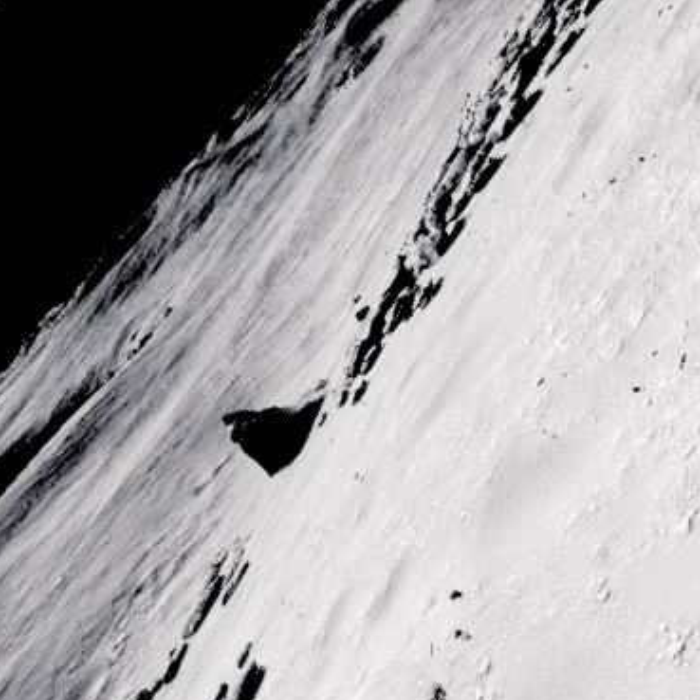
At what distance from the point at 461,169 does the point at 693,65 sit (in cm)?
978

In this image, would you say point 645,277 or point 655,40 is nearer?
point 645,277

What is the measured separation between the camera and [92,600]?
23436 millimetres

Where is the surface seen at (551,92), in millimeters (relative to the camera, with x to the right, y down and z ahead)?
(3141, -4090, 11067)

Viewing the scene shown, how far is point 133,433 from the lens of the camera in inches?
1960

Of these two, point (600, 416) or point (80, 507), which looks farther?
point (80, 507)

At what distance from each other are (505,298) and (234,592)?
9.28m

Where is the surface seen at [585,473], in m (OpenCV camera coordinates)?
(1.05, 0.58, 2.91)

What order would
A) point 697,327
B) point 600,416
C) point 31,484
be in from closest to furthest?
point 697,327 < point 600,416 < point 31,484

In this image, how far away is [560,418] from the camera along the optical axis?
11.4 ft

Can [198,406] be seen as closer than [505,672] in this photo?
No

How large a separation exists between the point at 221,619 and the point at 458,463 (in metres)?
9.50

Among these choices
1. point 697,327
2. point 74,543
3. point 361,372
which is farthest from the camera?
point 74,543

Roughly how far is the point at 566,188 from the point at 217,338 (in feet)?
152

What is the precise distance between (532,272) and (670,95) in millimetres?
1559

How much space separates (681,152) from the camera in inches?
170

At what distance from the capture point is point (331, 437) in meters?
11.9

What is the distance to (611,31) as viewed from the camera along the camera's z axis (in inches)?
367

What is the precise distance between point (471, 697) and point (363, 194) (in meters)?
38.5

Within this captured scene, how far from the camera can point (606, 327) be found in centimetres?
369

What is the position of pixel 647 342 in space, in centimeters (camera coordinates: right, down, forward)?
(139, -1, 317)

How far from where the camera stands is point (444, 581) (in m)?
3.47

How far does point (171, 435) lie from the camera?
3301 centimetres
